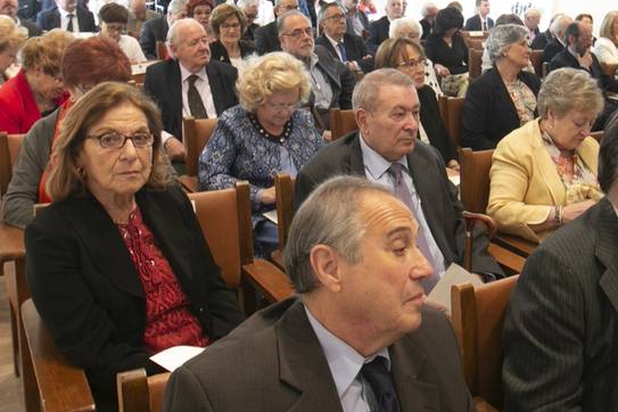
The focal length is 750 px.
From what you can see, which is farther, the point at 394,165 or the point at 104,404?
the point at 394,165

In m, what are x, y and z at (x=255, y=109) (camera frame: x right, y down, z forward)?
(-0.22, -0.43, 3.30)

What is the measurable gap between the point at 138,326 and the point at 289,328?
36.7 inches

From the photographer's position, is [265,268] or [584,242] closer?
[584,242]

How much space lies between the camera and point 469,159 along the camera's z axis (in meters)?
3.35

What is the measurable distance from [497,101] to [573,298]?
2.79 m

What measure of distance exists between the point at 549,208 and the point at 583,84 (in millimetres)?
526

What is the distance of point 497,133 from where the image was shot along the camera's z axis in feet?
14.1

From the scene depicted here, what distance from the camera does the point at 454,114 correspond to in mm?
4845

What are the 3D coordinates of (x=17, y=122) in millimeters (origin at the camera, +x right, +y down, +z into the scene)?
(-1377, -420, 3777)

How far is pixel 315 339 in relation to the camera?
4.48ft

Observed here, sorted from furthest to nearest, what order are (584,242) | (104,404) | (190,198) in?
1. (190,198)
2. (104,404)
3. (584,242)

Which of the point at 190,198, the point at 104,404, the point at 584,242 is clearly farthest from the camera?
the point at 190,198

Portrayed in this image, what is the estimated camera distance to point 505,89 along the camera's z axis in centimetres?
432

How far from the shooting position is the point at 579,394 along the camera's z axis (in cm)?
170

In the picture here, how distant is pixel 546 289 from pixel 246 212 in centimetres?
124

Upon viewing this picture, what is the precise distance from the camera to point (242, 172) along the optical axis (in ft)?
11.0

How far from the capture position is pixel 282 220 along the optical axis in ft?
9.21

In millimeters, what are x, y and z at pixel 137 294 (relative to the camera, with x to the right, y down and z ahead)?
(-451, 229, 2131)

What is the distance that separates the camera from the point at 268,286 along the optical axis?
2.46 meters

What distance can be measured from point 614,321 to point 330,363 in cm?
74

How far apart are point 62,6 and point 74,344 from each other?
7.38m

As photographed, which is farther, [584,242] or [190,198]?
[190,198]
